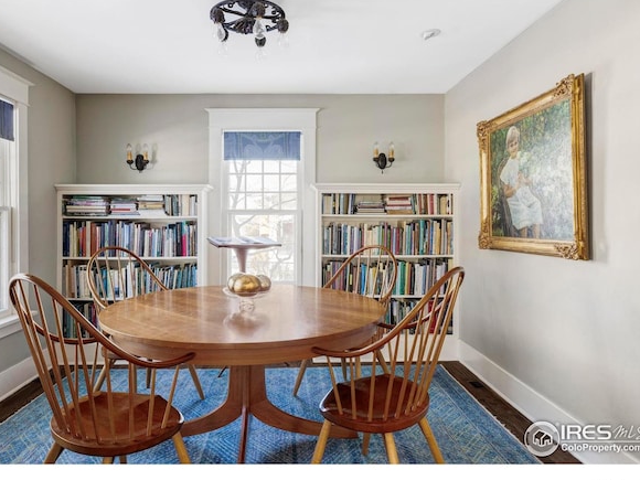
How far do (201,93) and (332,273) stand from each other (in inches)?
80.1

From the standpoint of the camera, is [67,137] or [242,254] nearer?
[242,254]

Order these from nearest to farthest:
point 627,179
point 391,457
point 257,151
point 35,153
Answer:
1. point 391,457
2. point 627,179
3. point 35,153
4. point 257,151

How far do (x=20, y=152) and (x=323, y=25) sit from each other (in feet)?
7.57

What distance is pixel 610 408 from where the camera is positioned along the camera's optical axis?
1916mm

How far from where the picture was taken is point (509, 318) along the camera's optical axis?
2.72 metres

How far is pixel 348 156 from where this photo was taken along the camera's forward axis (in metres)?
3.72

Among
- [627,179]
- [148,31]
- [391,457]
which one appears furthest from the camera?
[148,31]

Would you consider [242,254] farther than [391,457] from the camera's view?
Yes

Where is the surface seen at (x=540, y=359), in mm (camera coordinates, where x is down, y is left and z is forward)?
(708, -1306, 2406)

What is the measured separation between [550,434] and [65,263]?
371 cm

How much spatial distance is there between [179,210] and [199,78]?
1.10 meters

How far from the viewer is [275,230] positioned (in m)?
3.73

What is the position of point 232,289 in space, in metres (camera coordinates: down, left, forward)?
(0.23, 0.41, 1.85)

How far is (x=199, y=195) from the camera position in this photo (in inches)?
132

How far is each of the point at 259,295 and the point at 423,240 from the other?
200 centimetres

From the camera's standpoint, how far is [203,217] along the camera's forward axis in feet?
10.9

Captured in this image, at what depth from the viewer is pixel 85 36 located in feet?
8.26

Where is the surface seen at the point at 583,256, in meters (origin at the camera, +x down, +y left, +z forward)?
(0.08, -1.30, 2.02)

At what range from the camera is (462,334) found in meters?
3.44

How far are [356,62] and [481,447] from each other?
2.62 metres

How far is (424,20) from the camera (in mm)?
2397

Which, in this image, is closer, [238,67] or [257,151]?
[238,67]
